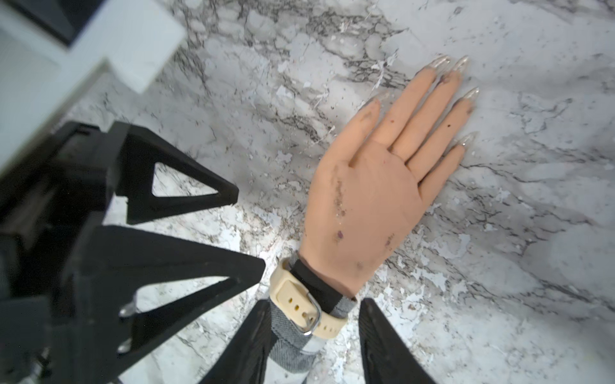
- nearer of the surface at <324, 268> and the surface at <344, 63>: the surface at <324, 268>
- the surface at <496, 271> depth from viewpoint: 163 millimeters
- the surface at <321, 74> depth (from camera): 203 millimeters
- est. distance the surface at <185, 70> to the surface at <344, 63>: 171 millimeters
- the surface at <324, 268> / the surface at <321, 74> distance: 162 millimeters
